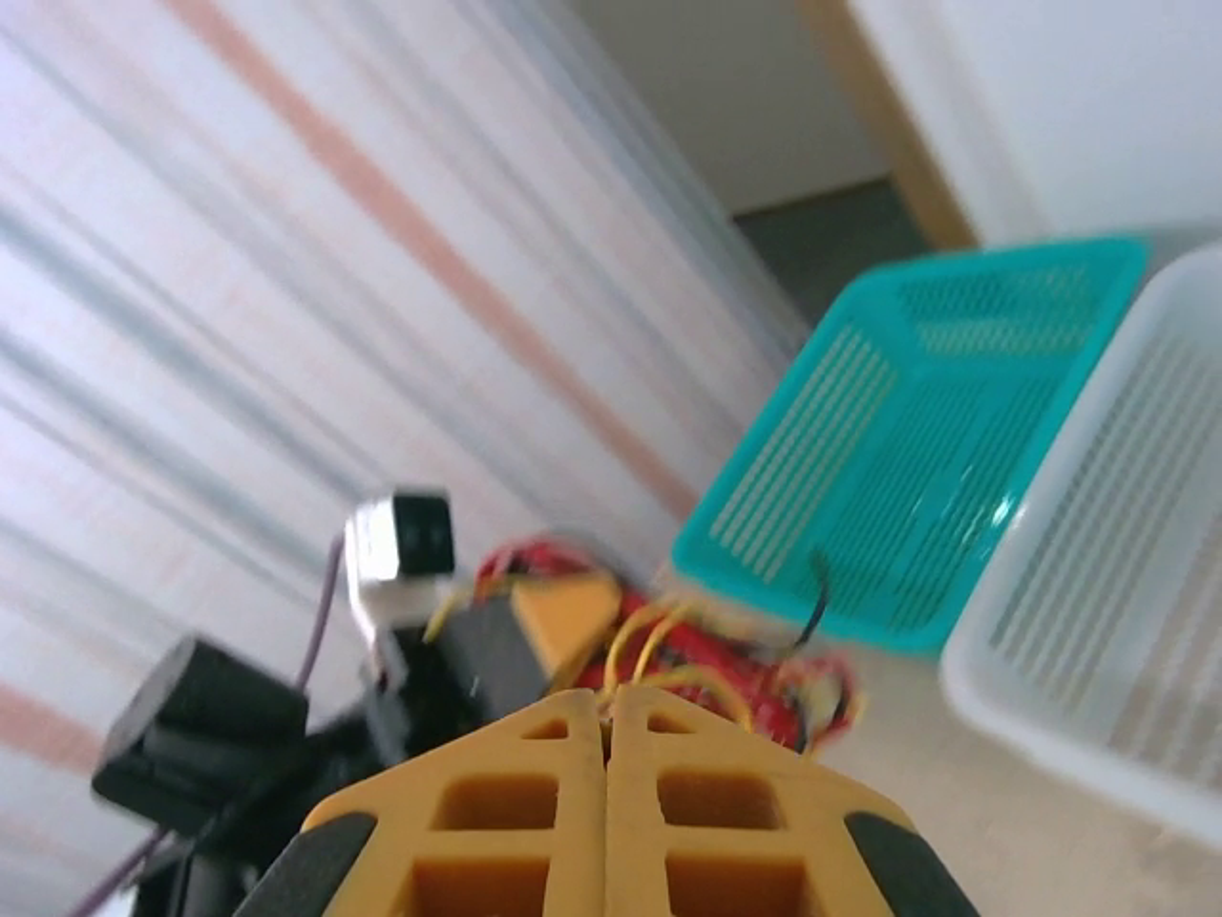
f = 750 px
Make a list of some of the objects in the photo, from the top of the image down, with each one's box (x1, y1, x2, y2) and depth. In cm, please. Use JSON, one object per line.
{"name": "striped curtain", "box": [0, 0, 806, 915], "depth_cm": 65.4}
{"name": "teal plastic basket", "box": [672, 239, 1146, 653], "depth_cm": 68.5}
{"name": "white plastic basket", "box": [941, 246, 1222, 848], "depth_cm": 43.6}

